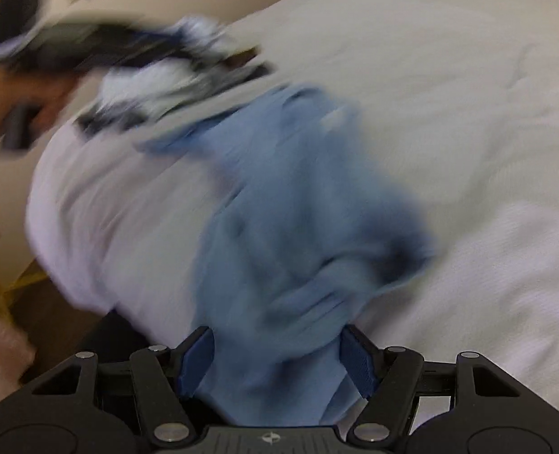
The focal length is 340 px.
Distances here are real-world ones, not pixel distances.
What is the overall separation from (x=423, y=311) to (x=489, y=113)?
0.993ft

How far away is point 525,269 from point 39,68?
1.362 feet

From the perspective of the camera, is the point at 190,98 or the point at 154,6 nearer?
the point at 190,98

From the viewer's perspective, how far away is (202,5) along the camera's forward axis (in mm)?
1731

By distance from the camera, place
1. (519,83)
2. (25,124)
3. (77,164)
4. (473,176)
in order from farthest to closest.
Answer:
(77,164)
(519,83)
(473,176)
(25,124)

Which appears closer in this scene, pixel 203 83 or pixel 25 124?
pixel 25 124

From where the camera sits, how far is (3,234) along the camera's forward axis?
1.276m

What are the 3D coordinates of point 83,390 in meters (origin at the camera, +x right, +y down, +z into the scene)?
(-0.049, 0.039, 0.065)

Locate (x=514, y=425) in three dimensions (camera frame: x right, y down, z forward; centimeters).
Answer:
(5.1, 4.1, 4.9)

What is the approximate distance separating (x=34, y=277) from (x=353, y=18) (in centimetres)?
181.9

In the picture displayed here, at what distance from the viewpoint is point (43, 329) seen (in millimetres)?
1259

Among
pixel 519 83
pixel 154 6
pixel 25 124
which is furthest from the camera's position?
pixel 154 6

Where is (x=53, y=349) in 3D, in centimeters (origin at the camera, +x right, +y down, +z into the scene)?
(-100.2, 51.7, 116.1)

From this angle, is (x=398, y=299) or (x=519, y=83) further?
(x=519, y=83)

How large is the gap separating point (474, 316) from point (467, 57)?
0.496m

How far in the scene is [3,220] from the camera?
1.262m

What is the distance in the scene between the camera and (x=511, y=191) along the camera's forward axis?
257 millimetres

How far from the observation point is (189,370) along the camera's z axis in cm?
10.1

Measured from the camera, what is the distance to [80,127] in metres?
0.540

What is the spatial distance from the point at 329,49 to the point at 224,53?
195 millimetres

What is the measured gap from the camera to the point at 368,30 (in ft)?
1.953

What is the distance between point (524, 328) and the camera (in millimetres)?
181

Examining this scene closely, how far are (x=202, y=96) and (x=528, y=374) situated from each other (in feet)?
1.735
